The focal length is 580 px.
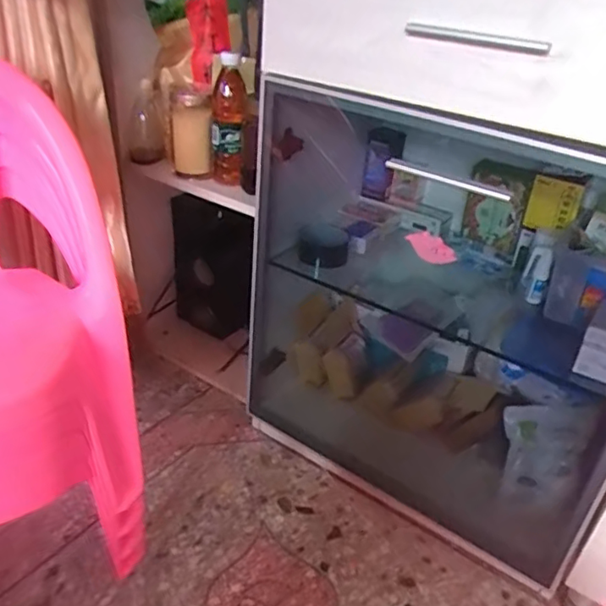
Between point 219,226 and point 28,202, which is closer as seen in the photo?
point 28,202

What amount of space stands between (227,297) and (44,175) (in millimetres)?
574

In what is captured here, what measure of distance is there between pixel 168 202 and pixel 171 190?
24mm

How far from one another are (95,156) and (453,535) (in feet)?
2.781

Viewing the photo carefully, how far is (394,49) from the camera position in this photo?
69.0 cm

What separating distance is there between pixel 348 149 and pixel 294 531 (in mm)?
679

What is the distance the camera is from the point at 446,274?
118.4cm

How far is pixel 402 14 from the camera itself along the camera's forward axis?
0.677 meters

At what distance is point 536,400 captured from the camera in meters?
0.917

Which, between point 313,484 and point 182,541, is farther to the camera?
point 313,484

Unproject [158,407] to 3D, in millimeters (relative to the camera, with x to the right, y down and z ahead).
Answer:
(-289, 209, 1169)

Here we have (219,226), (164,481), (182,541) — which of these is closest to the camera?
(182,541)

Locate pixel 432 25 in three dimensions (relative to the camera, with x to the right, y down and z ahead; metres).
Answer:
(0.143, -0.306, 0.646)

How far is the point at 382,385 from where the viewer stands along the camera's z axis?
108.3 centimetres

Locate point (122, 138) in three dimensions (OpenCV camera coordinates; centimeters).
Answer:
(-33.8, -30.8, 109.1)

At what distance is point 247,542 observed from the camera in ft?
3.053

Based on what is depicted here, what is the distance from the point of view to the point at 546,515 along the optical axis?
928 millimetres

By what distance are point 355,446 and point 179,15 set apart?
822mm

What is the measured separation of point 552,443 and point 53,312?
75.8cm

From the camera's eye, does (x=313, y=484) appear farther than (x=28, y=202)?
Yes

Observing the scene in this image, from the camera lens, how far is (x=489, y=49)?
0.626m

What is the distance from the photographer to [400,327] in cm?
111.4

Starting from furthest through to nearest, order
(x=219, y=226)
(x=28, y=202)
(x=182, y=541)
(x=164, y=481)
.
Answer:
1. (x=219, y=226)
2. (x=164, y=481)
3. (x=182, y=541)
4. (x=28, y=202)
